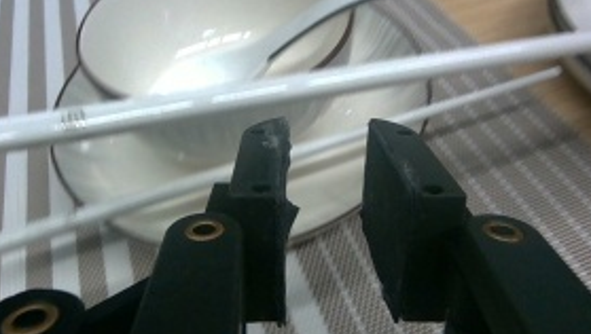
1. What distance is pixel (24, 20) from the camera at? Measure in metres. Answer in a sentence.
Seen from the camera, pixel (24, 20) lies at a depth of 0.331 m.
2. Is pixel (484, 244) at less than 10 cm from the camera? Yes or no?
yes
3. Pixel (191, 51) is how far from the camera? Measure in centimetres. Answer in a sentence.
Pixel (191, 51) appears at a camera distance of 22.9 cm.
